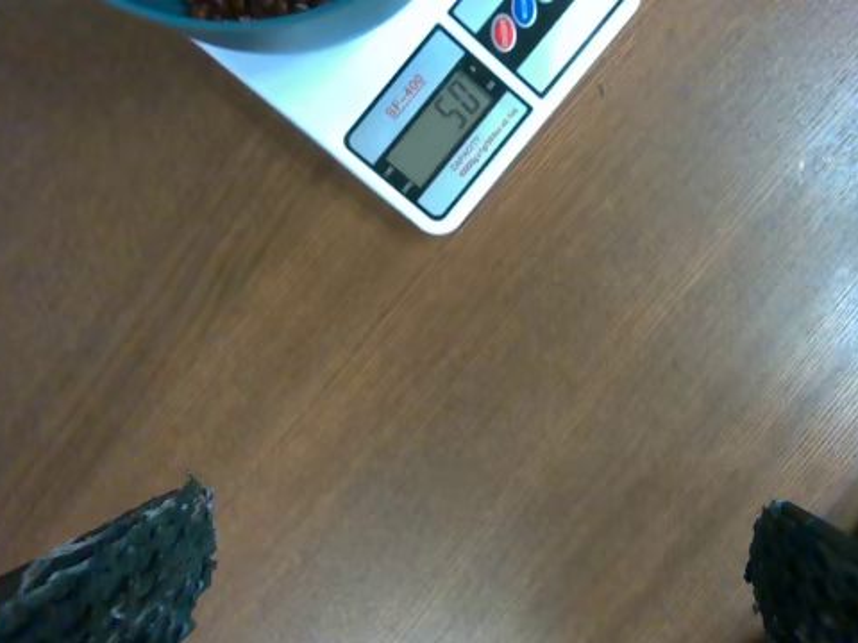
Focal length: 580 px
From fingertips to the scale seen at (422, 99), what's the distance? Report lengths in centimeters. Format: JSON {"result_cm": 21.0}
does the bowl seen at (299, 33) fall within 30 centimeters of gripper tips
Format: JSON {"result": true}
